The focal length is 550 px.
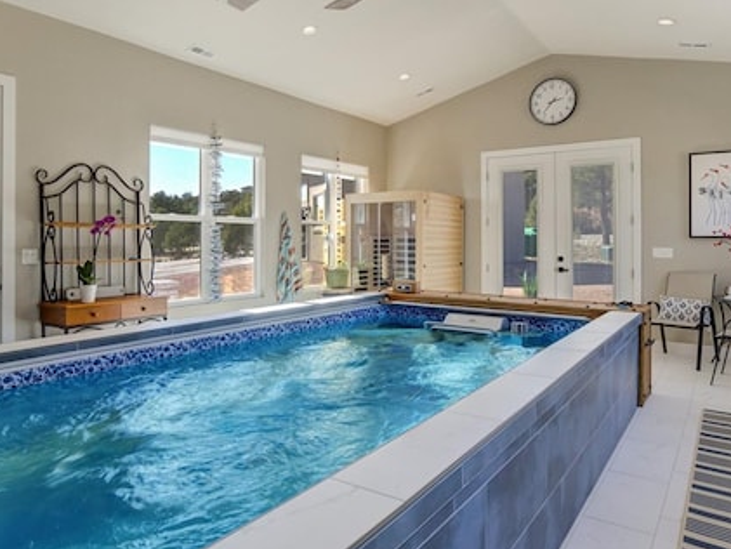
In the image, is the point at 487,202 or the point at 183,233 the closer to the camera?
the point at 183,233

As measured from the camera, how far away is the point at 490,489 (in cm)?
151

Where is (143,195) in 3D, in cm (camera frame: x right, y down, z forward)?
(-186, -66, 457)

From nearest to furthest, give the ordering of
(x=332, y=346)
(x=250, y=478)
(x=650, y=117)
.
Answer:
1. (x=250, y=478)
2. (x=332, y=346)
3. (x=650, y=117)

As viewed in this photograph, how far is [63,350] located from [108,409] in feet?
1.45

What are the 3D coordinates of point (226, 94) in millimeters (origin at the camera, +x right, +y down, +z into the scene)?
(-1335, -1726, 5233)

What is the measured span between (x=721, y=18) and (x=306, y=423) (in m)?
4.42

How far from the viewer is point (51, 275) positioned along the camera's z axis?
3946 mm

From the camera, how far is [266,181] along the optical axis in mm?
5719

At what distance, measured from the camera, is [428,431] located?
154cm

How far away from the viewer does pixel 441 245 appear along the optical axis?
6.59 metres

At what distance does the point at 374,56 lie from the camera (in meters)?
5.41

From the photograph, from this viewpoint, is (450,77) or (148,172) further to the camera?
(450,77)

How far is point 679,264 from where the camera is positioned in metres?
5.77

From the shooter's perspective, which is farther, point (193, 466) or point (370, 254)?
point (370, 254)

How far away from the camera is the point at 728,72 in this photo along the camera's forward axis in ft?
17.7

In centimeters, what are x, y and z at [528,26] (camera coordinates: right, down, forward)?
(160, -244, 544)

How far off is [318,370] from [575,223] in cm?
418

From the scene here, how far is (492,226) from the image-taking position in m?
6.85

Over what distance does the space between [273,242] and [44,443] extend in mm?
3819

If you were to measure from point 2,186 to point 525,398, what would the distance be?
365 cm

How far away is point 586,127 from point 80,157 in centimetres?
508

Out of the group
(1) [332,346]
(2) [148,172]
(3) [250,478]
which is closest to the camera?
(3) [250,478]
